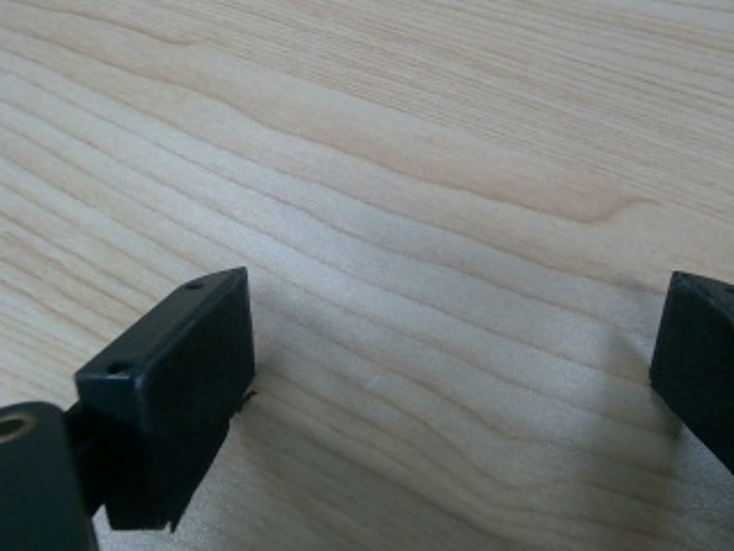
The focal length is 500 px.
Prompt: If you stretched a string from the surface at (560, 228) straight to the surface at (297, 451), how long would it be (centimetres)?
Response: 7.8

Prompt: What's the camera's distance to the surface at (345, 308) (centimetres)?
Response: 11.1

Prompt: Which sits in front relative to the camera, the surface at (719, 157) or the surface at (652, 379)?
Response: surface at (652, 379)

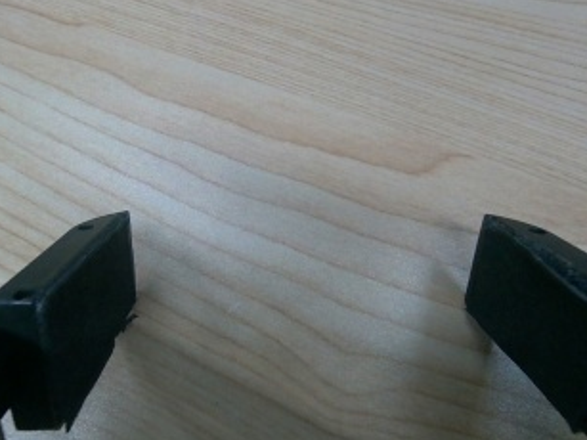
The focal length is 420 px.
Prompt: If you stretched a string from the surface at (44, 79) straight to the surface at (157, 358), how long would it be (centimetres)?
Response: 10.0

Prompt: What's the camera's distance to the surface at (157, 358) (centimetres)?
Response: 9.6

Prompt: Which sits in front relative to the camera, the surface at (484, 25) or the surface at (44, 79)?
Response: surface at (44, 79)

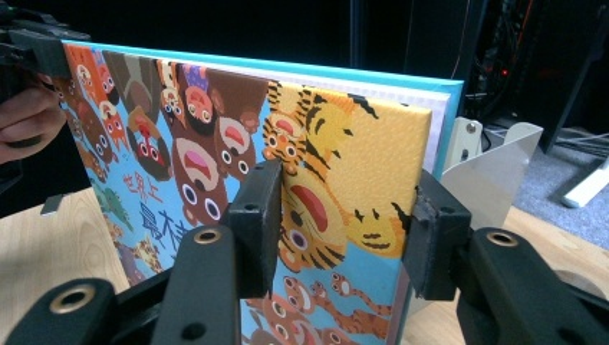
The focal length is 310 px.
Prompt: If you stretched a string from the surface at (589, 220) straight to the surface at (267, 124), how long would it be (centimetres)?
Response: 163.0

Prompt: What's the camera's distance to the surface at (578, 201) (centimetres)?
Response: 128.2

Prompt: Which sits in front relative to the camera, the surface at (45, 305) or the surface at (589, 220)?
Response: surface at (45, 305)

